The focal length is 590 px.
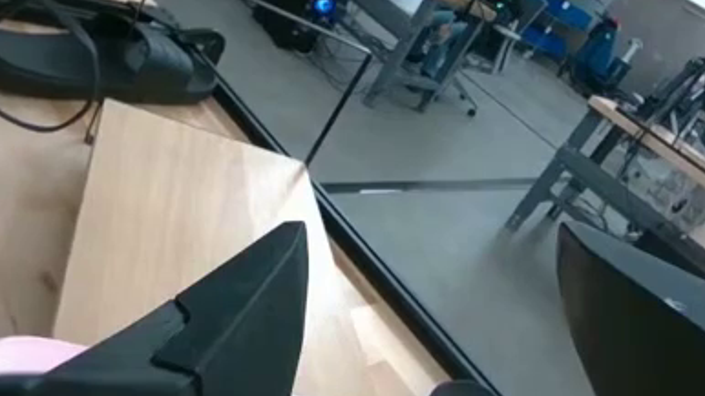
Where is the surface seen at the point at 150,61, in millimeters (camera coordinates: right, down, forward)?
(-205, -140, 610)

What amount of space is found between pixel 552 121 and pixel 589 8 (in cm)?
104.6

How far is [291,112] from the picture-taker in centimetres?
312.4

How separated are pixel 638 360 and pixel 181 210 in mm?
410

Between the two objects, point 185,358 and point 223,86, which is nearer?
point 185,358

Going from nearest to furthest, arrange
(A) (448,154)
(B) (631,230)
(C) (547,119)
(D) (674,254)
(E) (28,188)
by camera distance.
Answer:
(E) (28,188), (D) (674,254), (B) (631,230), (A) (448,154), (C) (547,119)

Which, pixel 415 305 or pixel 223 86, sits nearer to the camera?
pixel 415 305

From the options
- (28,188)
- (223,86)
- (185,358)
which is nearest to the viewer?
(185,358)

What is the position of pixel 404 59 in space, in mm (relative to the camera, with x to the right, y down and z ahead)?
(341, -900, 3784)

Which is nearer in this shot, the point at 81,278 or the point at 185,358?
the point at 185,358

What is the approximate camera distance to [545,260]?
3.19 meters

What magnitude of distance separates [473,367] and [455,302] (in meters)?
1.92

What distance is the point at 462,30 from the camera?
401.9cm

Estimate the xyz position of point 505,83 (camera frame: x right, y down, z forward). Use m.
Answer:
(1.434, -1.080, 5.439)

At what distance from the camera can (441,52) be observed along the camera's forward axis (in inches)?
161.92

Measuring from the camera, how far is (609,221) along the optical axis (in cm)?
318.8

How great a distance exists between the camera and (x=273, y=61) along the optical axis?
11.783ft

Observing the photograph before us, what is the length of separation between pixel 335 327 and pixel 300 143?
2.48 meters

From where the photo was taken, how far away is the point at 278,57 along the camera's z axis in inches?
144.70

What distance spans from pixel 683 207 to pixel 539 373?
1.24 metres

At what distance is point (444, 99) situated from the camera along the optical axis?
4791mm

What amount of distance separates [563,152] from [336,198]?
1320mm

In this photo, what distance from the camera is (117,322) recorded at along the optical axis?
34.3 cm
